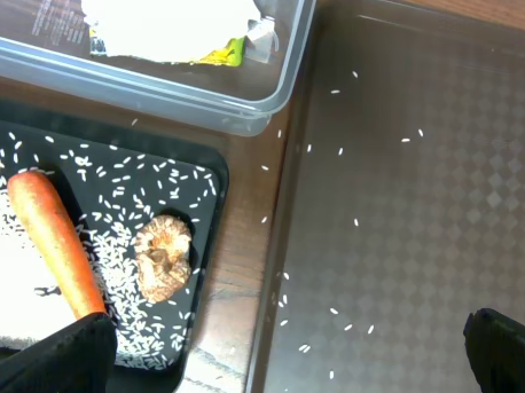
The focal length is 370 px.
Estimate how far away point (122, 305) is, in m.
0.288
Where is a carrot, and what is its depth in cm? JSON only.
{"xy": [38, 205], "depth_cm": 26.6}
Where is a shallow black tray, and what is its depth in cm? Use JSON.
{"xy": [468, 119], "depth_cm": 34.0}
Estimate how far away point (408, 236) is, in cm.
32.2
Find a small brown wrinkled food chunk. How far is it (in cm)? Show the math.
Location: (163, 237)
Endpoints: (162, 215), (162, 299)
Size in the image = 299 − 215 = 84 px
True size ≈ 6.2 cm
Depth = focal length × true size / size in the image = 370 × 6.2 / 84 = 27.3 cm
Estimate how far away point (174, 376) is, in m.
0.287
